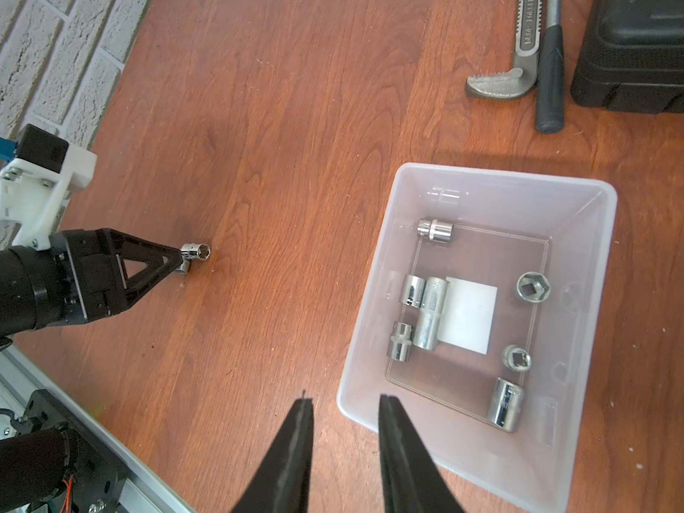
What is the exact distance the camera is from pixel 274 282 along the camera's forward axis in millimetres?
290

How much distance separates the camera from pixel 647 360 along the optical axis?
6.71 inches

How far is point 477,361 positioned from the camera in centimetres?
20.2

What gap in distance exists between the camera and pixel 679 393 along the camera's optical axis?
163mm

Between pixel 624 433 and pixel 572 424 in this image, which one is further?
pixel 624 433

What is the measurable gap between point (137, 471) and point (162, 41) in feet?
1.949

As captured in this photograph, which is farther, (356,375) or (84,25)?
(84,25)

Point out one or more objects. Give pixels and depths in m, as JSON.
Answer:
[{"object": "box", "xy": [368, 338], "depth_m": 0.182}]

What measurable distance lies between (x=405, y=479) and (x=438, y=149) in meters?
0.241

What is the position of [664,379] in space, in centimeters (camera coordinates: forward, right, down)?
(16.6, 19.1, 6.8)

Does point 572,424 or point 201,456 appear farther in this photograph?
point 201,456

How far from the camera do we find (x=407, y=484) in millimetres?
61

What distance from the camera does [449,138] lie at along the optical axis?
0.819ft

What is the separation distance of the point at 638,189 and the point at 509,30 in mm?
166

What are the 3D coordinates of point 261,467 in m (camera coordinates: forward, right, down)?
(0.068, -0.018, 0.046)

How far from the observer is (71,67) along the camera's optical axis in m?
0.526

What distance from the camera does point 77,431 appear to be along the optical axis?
0.330 metres

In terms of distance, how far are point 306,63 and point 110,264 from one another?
0.940ft
